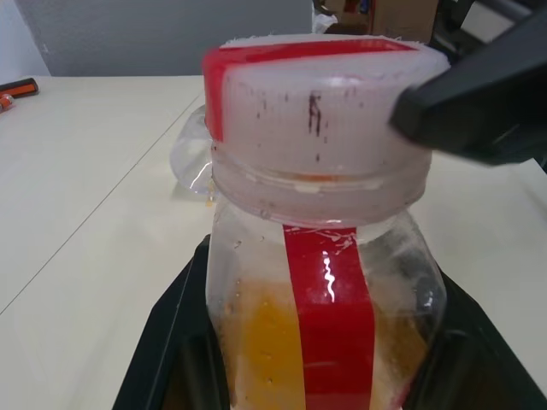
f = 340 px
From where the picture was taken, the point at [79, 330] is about 198 millimetres away.
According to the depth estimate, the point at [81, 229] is 274 millimetres from the camera.
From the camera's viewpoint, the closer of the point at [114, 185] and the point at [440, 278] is the point at [440, 278].
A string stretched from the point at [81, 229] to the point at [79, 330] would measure 103 millimetres.
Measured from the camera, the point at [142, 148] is 380 millimetres away.
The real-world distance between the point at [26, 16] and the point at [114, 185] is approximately 599 millimetres.
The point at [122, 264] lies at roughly 240 millimetres from the camera.
